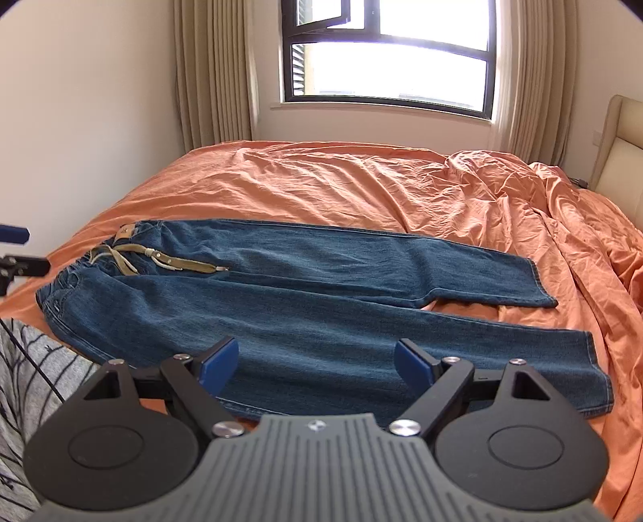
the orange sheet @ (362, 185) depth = 82.0 centimeters
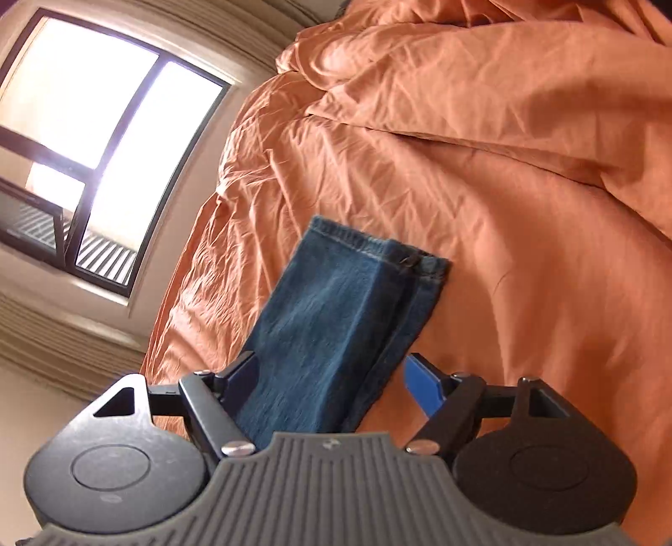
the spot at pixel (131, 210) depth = 144.9 centimeters
